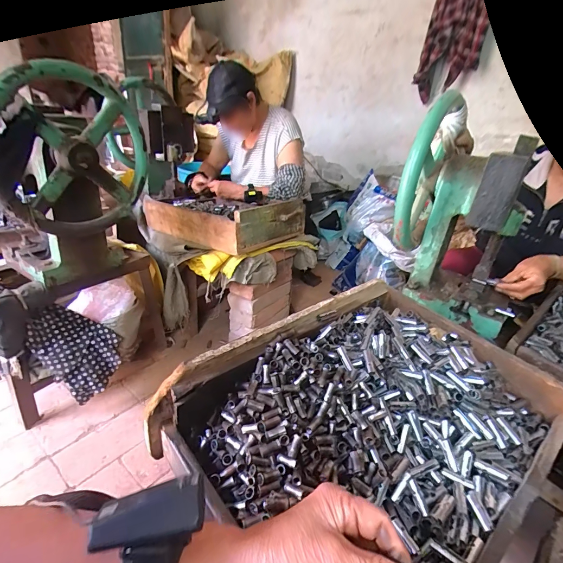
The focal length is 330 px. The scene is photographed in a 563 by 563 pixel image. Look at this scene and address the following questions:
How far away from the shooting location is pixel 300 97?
6.972ft

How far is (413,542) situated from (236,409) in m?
0.24

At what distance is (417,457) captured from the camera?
0.44 metres

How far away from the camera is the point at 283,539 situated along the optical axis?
0.766 feet

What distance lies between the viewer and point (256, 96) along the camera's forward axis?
1.33m

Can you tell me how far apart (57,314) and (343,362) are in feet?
2.51

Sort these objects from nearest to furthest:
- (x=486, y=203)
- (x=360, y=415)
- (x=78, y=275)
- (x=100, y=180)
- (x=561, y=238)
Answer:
(x=360, y=415) → (x=486, y=203) → (x=100, y=180) → (x=78, y=275) → (x=561, y=238)

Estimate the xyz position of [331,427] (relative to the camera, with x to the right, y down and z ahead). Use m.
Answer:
(0.066, 0.191, 0.436)

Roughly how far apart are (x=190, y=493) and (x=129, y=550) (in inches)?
1.90

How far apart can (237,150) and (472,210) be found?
3.589ft

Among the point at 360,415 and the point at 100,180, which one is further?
the point at 100,180

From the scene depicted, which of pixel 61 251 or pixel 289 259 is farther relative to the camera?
pixel 289 259

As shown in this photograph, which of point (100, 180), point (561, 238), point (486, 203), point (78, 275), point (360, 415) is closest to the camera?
point (360, 415)

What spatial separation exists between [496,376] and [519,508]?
194 millimetres

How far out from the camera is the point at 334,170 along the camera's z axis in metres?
2.37

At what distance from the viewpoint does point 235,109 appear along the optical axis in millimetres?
1227

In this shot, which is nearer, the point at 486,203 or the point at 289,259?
the point at 486,203

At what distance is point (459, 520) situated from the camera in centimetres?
38.5

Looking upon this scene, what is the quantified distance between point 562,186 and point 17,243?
1.47 metres

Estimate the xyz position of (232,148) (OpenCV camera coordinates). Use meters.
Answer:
(-0.217, -0.595, 1.494)

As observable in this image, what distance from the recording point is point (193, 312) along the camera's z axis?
4.132 feet

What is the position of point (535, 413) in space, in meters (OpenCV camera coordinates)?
(0.398, 0.207, 0.525)

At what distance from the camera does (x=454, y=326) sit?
60.0cm
